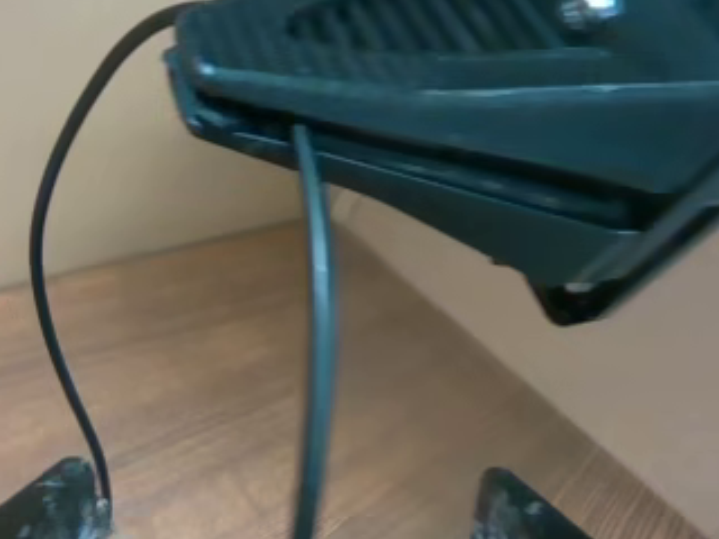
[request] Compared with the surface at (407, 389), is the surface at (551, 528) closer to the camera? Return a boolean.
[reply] True
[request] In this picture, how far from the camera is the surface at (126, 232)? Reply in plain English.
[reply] From the viewpoint of this photo, the surface at (126, 232) is 810 mm away.
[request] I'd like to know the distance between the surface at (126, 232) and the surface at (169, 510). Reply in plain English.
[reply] The vector from the surface at (126, 232) to the surface at (169, 510) has a length of 334 mm.
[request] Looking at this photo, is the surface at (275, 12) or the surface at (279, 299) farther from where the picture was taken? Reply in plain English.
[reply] From the camera's viewpoint, the farther of the surface at (275, 12) and the surface at (279, 299) is the surface at (279, 299).
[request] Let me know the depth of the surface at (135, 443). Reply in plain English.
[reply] Relative to the camera, the surface at (135, 443) sits at a depth of 646 mm.
